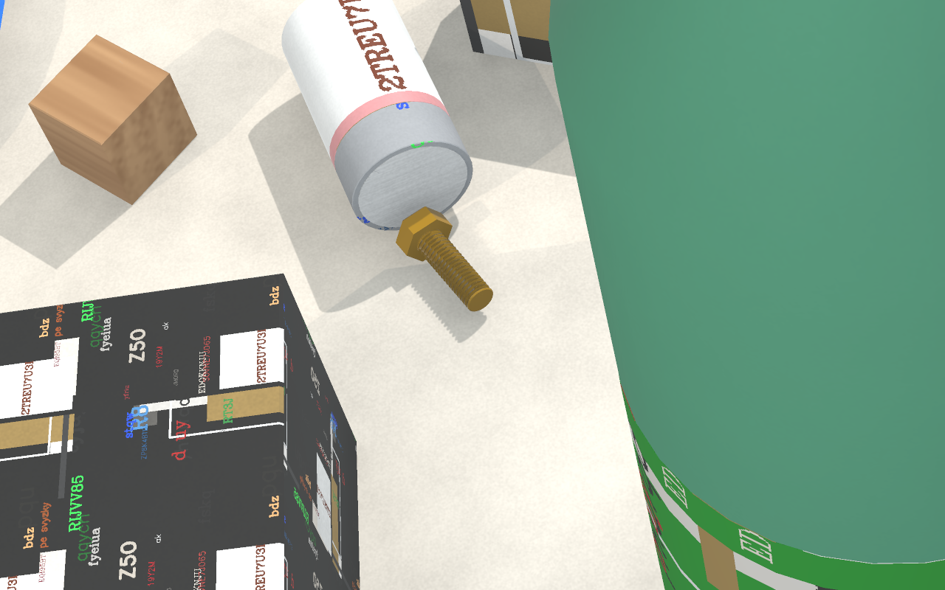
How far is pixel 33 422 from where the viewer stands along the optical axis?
17.85 inches

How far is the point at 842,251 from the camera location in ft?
0.832

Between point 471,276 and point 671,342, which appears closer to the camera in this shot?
point 671,342

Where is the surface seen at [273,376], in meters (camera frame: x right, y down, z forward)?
(-0.042, 0.017, 0.450)

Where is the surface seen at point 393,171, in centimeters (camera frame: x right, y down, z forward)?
(-2.0, -3.1, 53.9)

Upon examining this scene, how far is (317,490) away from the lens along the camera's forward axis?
470 mm

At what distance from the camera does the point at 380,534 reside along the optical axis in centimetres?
51.2

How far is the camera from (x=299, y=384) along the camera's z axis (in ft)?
1.527

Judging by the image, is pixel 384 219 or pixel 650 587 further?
pixel 384 219

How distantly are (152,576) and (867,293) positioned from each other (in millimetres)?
212

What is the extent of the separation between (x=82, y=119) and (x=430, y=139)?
0.318 feet

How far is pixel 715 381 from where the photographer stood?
0.954 ft

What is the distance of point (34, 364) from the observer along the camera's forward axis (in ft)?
1.515

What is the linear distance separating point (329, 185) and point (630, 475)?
123 millimetres

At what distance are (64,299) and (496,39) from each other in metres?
0.136

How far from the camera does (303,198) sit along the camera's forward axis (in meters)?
0.573

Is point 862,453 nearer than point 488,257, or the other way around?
point 862,453
